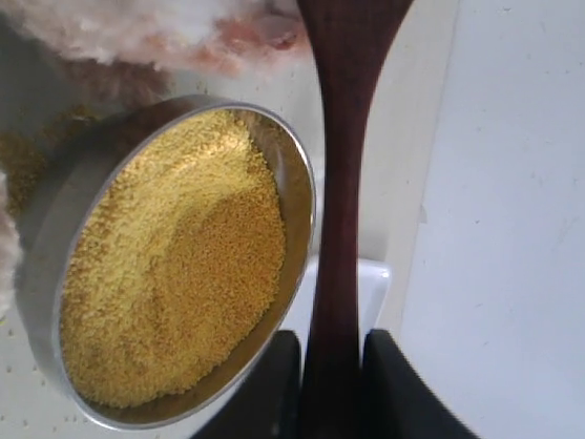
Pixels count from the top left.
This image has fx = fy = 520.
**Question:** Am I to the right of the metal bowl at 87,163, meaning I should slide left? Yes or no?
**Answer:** yes

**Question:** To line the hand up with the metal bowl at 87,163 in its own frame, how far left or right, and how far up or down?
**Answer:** 7.8 cm left / 3.3 cm up

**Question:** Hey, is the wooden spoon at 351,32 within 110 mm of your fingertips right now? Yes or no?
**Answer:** yes

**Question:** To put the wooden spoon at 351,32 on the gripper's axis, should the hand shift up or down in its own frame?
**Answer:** up

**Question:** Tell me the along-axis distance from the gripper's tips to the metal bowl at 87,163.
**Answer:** 6.4 cm

